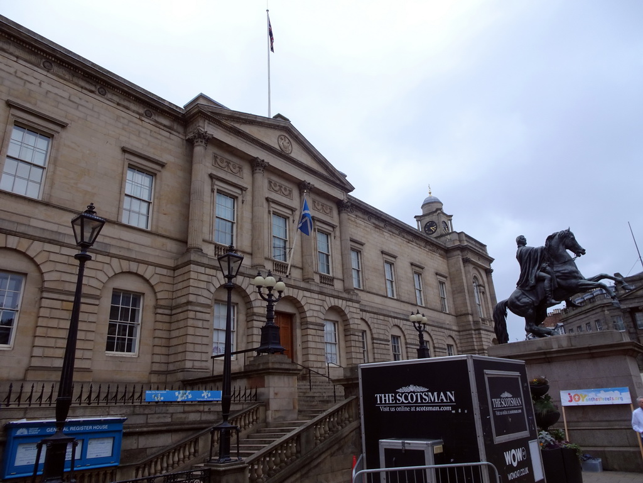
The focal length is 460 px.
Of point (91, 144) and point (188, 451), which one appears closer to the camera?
point (188, 451)

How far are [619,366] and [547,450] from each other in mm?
4374

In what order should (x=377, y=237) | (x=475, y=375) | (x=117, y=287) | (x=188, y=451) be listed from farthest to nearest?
(x=377, y=237) > (x=117, y=287) > (x=188, y=451) > (x=475, y=375)

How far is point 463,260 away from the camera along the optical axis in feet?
137

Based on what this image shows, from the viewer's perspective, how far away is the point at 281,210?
24.5m

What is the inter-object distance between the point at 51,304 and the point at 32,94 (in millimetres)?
7829

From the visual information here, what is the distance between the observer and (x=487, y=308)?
4325 centimetres

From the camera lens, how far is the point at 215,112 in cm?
2177

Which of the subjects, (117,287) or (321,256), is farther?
(321,256)

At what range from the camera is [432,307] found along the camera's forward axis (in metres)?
37.0

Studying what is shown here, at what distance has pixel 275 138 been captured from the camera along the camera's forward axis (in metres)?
25.1

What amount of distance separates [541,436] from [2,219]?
16.6 metres

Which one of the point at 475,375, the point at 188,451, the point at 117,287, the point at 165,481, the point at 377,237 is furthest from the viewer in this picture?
the point at 377,237

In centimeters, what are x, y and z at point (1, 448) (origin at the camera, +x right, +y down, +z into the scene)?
(-619, 399, 883)

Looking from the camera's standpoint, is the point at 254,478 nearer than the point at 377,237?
Yes

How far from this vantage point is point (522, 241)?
52.3 feet

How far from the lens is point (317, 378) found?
21.9 m

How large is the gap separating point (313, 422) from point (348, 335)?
14.4 metres

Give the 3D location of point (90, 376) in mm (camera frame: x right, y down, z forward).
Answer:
(-7884, 4589, 15547)

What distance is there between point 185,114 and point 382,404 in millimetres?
18025

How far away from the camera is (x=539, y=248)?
1495cm

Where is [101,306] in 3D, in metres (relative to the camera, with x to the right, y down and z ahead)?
(-8.06, 2.38, 16.70)

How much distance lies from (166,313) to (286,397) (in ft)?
24.1
